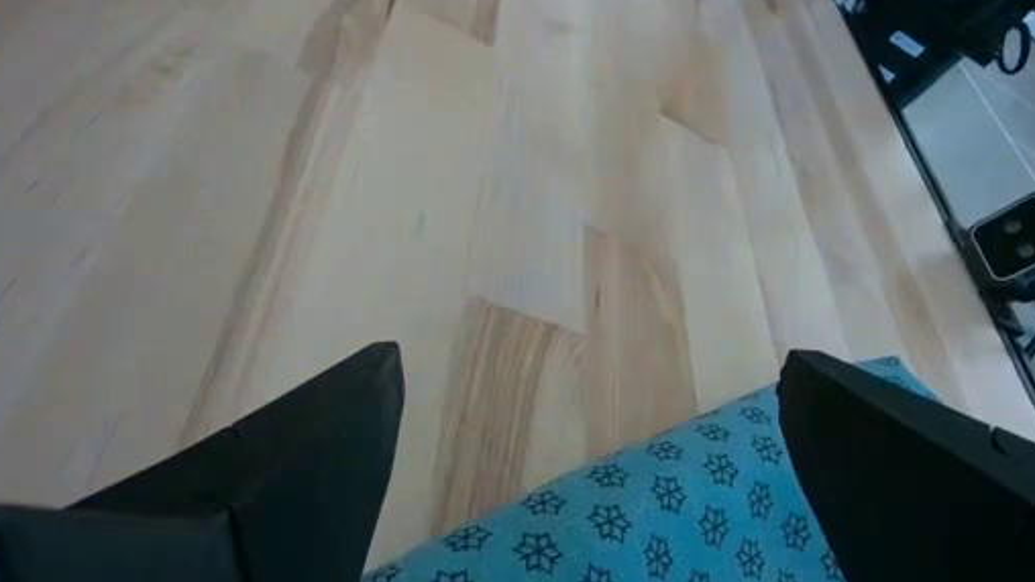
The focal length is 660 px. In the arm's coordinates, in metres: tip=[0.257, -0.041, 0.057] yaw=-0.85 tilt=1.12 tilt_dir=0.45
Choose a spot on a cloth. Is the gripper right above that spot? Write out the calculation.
Cloth: pixel (689, 515)
Where the gripper would land: (438, 498)
Error right in the image: about 0.060 m
Error up in the image: about 0.000 m
Image right, in the arm's axes = (cos(yaw), sin(yaw)) = (cos(-0.85), sin(-0.85)) = (0.660, -0.751)
Image up, in the arm's axes = (-sin(yaw), cos(yaw)) = (0.751, 0.660)
Move = error right * image right + error up * image up = 0.060 * (0.660, -0.751) + 0.000 * (0.751, 0.660) = (0.040, -0.045) m
Goal = tip + move = (0.257, -0.041) + (0.040, -0.045) = (0.297, -0.086) m
Length of the move = sqrt(0.040^2 + (-0.045)^2) = 0.060 m
Lined up (within 0.02 m)? 0.060 >= 0.02, so no
